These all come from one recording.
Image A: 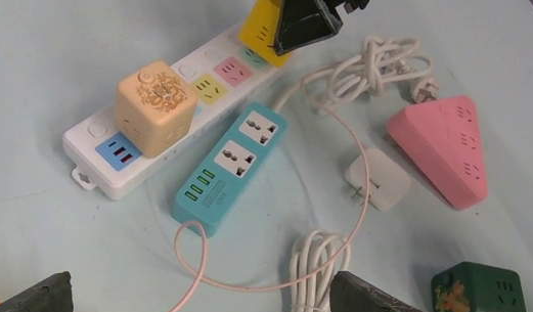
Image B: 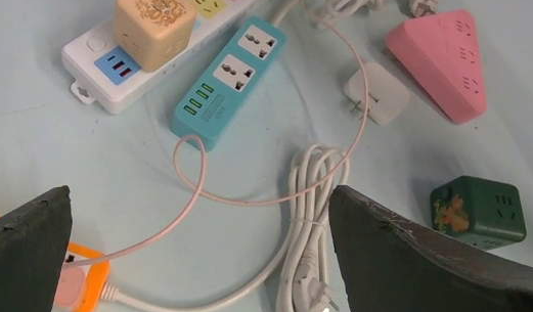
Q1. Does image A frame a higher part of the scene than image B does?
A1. yes

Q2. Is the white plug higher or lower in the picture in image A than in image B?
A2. lower

